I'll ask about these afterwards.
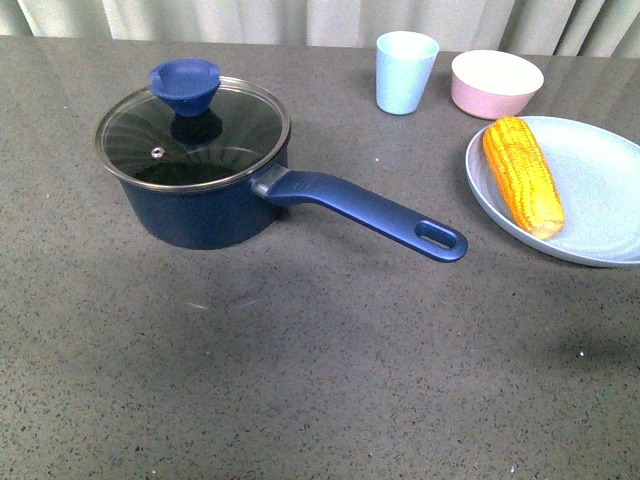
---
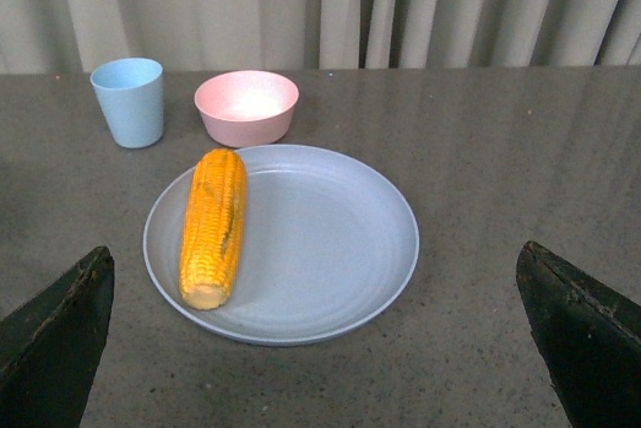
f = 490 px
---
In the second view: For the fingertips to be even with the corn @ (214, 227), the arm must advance 0.22m.
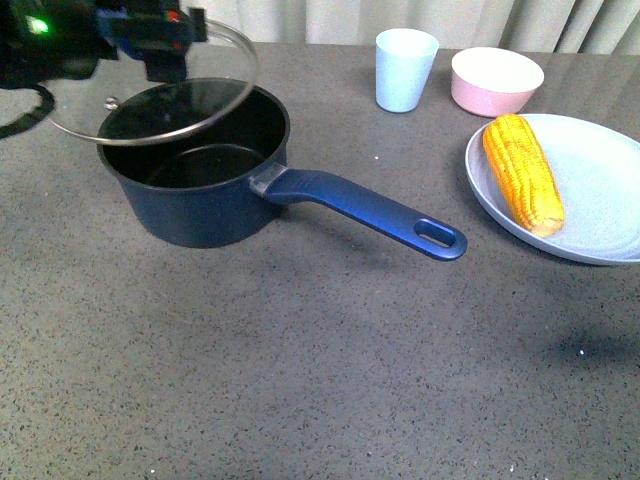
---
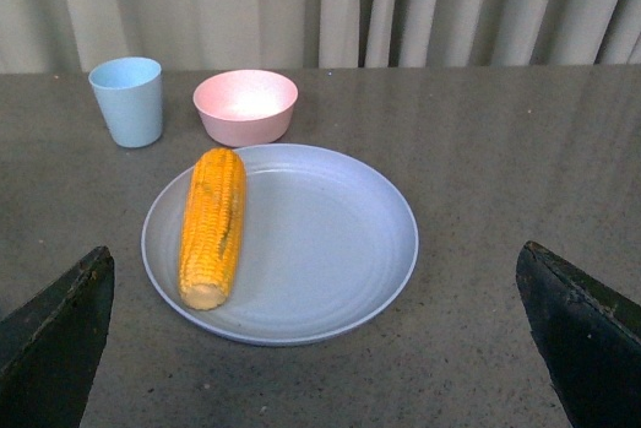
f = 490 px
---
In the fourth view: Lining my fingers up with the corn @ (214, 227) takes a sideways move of 0.05m to the left.
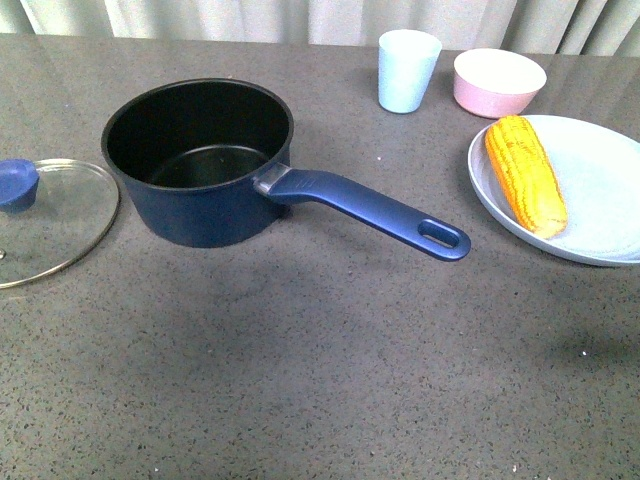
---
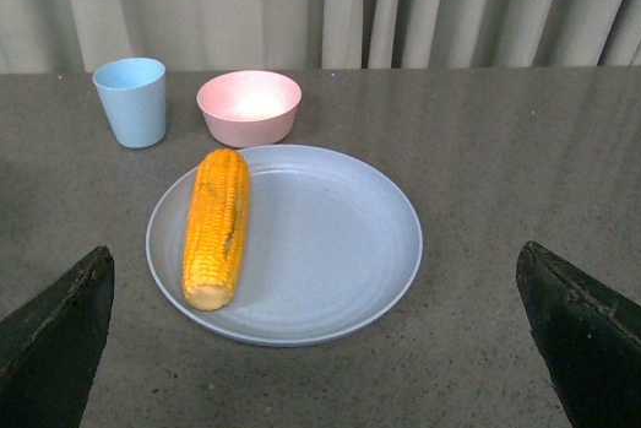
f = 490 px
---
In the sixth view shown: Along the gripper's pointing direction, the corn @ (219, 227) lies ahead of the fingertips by 0.22m.
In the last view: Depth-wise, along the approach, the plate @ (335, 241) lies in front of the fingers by 0.25m.
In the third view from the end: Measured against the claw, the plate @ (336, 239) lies right.
